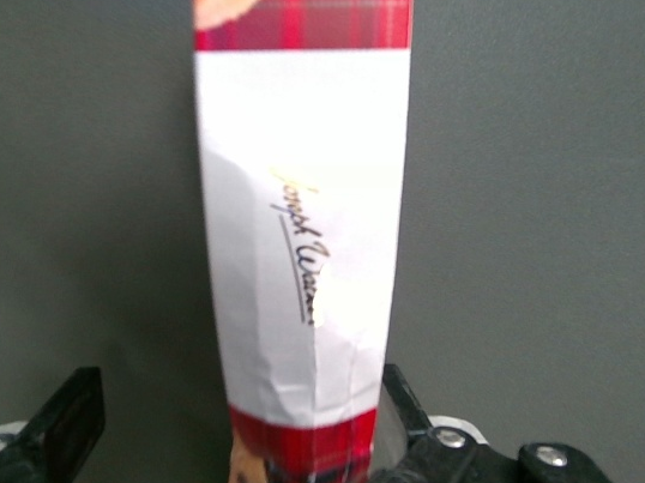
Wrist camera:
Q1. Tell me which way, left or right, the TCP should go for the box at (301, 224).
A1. Right

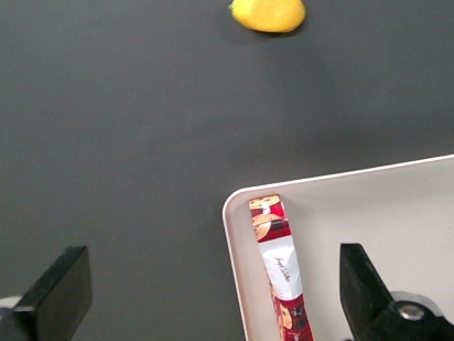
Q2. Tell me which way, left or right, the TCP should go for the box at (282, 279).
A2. Right

